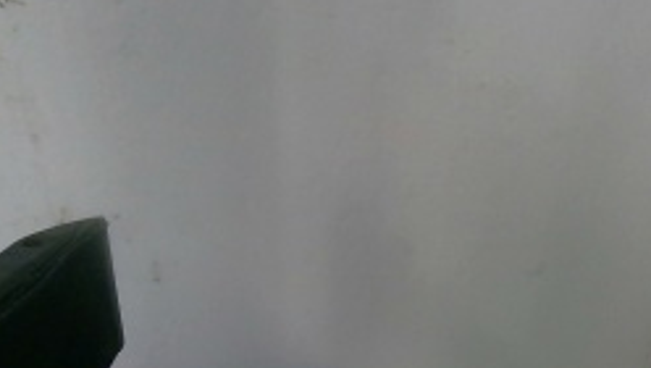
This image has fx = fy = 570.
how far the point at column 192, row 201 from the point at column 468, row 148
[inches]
Roughly 4.3 in
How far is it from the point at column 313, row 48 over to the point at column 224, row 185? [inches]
Roughly 2.5 in
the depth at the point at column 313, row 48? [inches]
Roughly 8.1 in
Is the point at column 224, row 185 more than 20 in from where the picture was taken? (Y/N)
N
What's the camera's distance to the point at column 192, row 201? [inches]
Roughly 9.0 in
